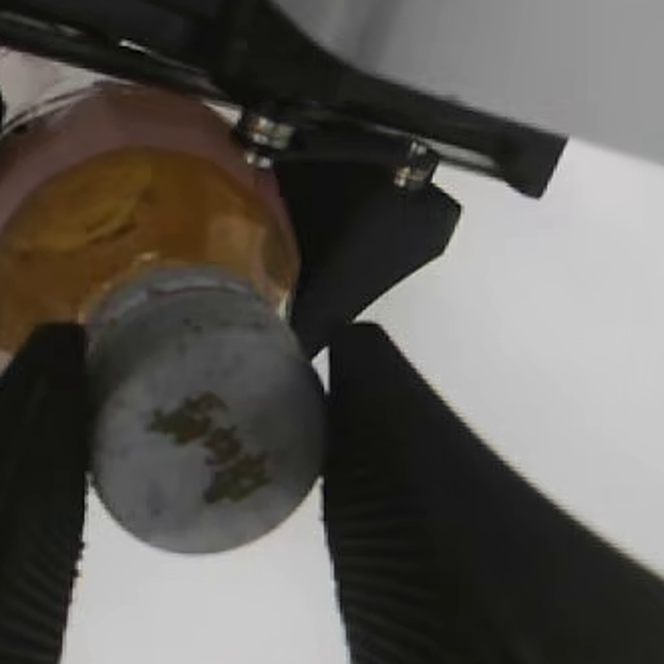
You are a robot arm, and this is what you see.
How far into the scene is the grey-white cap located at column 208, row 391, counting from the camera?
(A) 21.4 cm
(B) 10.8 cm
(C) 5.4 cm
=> B
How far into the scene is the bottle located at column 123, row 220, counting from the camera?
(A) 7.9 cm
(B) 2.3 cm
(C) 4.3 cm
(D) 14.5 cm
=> D
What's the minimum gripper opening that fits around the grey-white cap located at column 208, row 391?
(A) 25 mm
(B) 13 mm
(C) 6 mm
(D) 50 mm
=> A
